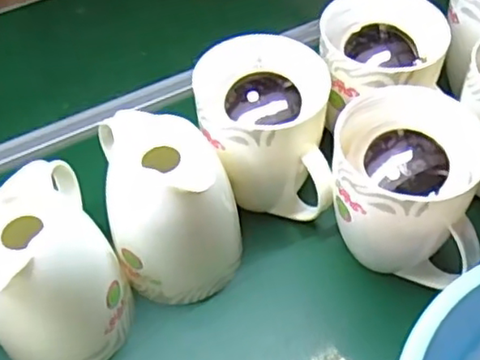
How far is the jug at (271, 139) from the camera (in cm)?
76.0
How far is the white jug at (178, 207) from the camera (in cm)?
70.6
